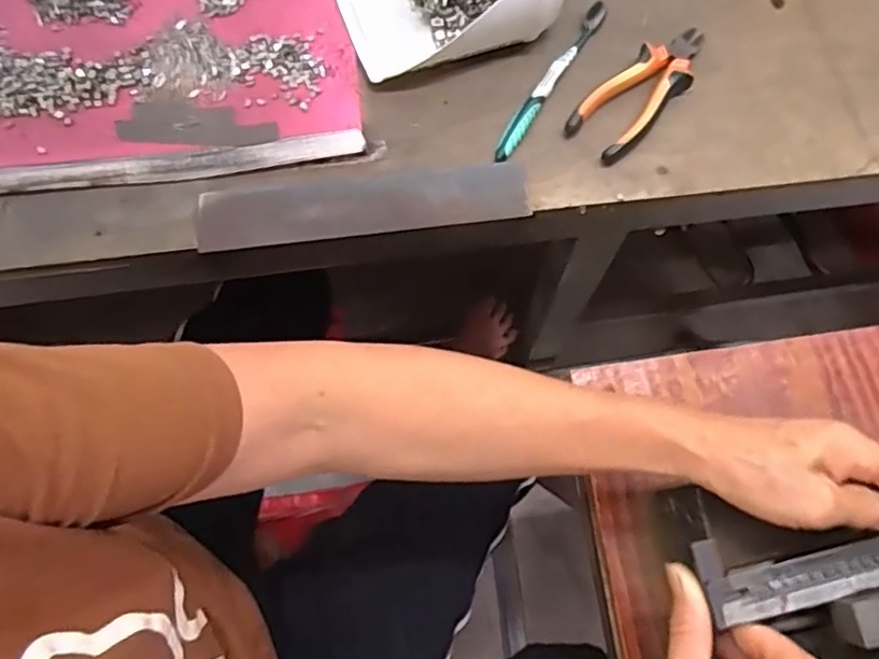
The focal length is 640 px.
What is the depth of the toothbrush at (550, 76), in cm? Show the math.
Edge pixels: (603, 2), (495, 162)
True span across the line of sight ≈ 16.4 cm
Apparent span = √((603 - 495)² + (162 - 2)²) = 193 px
Depth = focal length · true span / apparent span = 640 · 16.4 / 193 = 54.4 cm
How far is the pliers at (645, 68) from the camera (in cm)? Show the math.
Edge pixels: (564, 136), (702, 34)
True span across the line of sight ≈ 14.5 cm
Apparent span = √((702 - 564)² + (136 - 34)²) = 172 px
Depth = focal length · true span / apparent span = 640 · 14.5 / 172 = 54.0 cm
